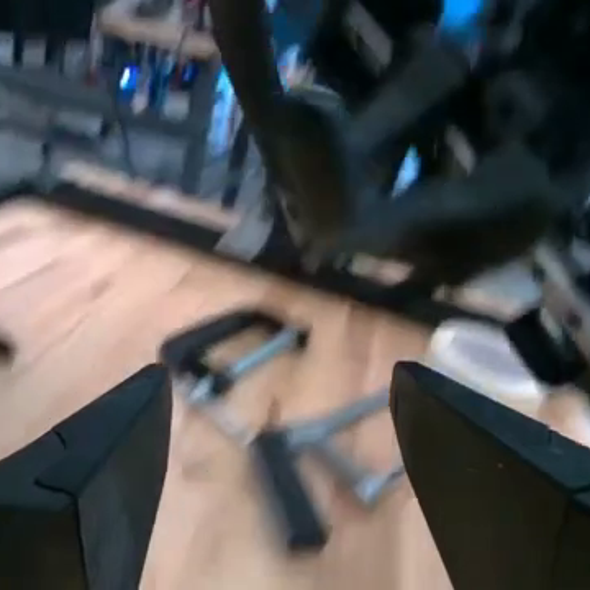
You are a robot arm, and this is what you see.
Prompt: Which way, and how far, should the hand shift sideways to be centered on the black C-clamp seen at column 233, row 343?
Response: left: 16 mm

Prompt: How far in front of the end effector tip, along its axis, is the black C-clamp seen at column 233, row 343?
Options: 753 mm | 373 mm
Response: 373 mm

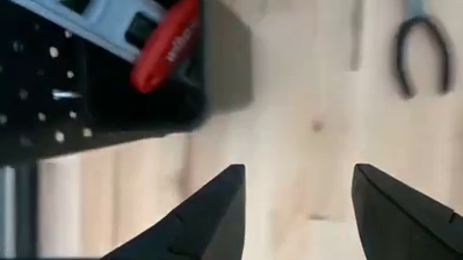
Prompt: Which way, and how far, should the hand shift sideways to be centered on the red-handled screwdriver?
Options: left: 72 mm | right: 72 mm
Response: left: 72 mm

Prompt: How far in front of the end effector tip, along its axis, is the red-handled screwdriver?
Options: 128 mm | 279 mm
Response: 128 mm

